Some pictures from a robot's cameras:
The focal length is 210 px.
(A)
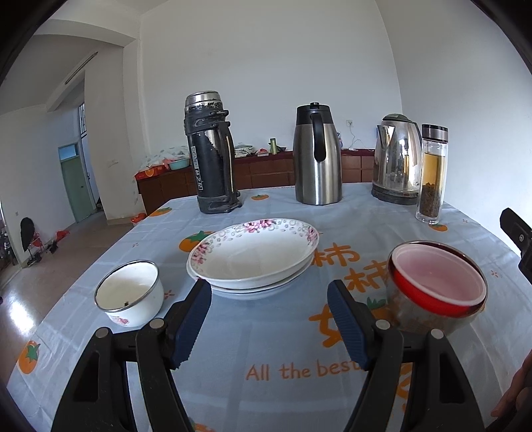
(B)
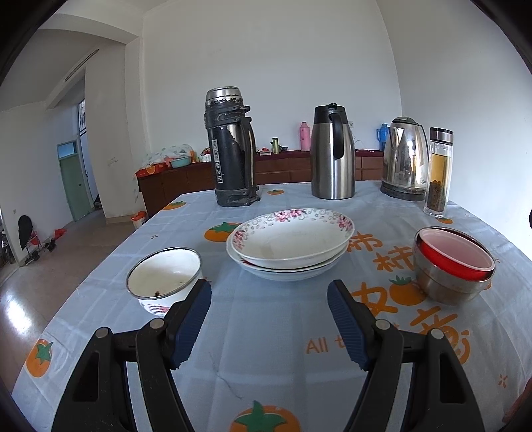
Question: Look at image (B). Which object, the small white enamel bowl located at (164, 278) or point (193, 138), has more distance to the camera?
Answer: point (193, 138)

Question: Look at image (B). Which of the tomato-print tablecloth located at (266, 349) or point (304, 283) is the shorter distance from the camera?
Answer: the tomato-print tablecloth located at (266, 349)

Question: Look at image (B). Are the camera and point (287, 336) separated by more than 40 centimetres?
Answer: no

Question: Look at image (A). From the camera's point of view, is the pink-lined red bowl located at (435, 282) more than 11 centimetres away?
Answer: yes

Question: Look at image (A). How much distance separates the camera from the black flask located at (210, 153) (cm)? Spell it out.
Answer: forty-seven centimetres

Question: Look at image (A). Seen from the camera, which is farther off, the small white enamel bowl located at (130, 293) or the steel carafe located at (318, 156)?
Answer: the steel carafe

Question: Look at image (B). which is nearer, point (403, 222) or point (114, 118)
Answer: point (403, 222)

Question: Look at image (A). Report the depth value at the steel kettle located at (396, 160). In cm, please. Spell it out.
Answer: forty-four centimetres

